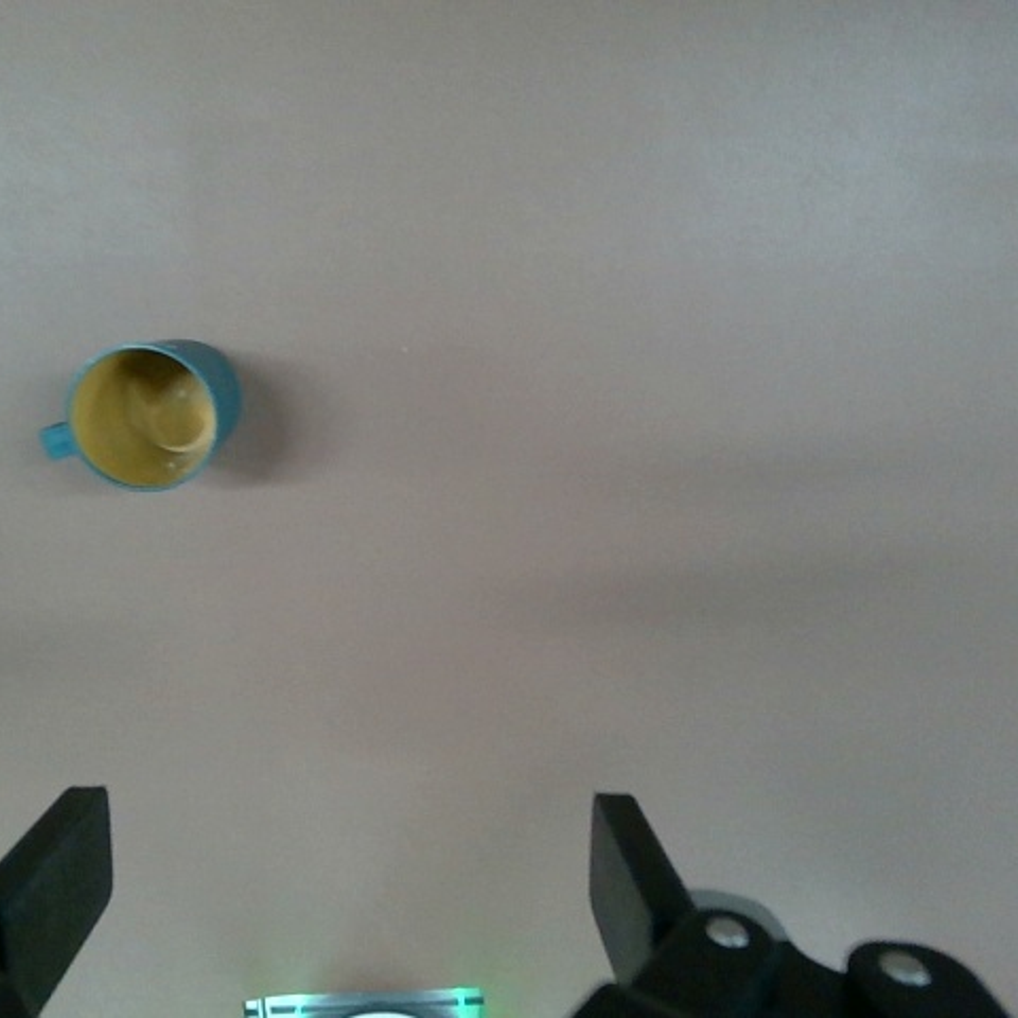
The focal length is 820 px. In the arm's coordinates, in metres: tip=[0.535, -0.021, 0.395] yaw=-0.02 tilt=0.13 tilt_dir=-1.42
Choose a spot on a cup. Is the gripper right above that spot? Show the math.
Cup: pixel (155, 408)
Going straight down, the gripper lands at: (377, 462)
Offset right in the image ≈ -0.142 m
Offset up in the image ≈ 0.038 m
Image right, in the arm's axes = (cos(yaw), sin(yaw)) = (cos(-0.02), sin(-0.02)) = (1.000, -0.020)
Image up, in the arm's axes = (-sin(yaw), cos(yaw)) = (0.020, 1.000)
Move = offset right × image right + offset up × image up = -0.142 × (1.000, -0.020) + 0.038 × (0.020, 1.000) = (-0.141, 0.041) m
Target = tip + move = (0.535, -0.021) + (-0.141, 0.041) = (0.394, 0.020) m
Length of the move = √((-0.141)² + 0.041²) = 0.147 m
Lined up (within 0.02 m)? 0.147 ≥ 0.02, so no
